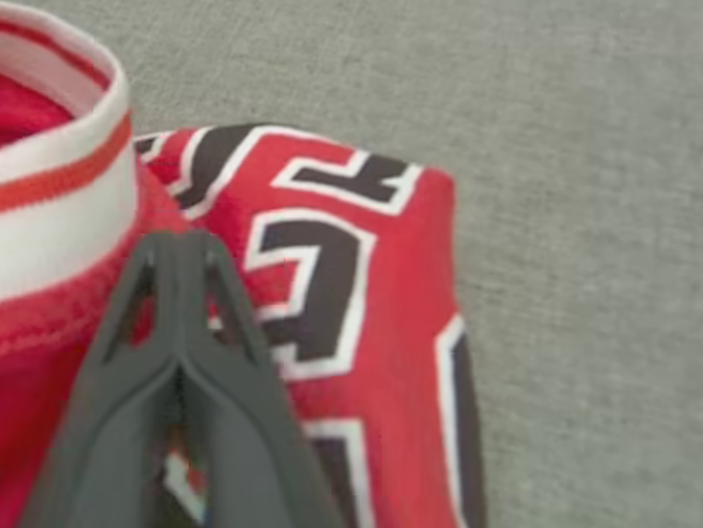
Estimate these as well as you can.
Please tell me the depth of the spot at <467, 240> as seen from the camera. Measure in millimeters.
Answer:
160 mm
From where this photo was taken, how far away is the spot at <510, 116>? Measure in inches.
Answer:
7.2 in
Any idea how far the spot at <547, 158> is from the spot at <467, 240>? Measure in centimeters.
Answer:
3.2 cm
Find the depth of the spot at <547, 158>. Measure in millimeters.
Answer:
176 mm
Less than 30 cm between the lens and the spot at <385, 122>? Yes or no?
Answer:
Yes
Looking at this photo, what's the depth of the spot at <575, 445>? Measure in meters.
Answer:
0.137 m
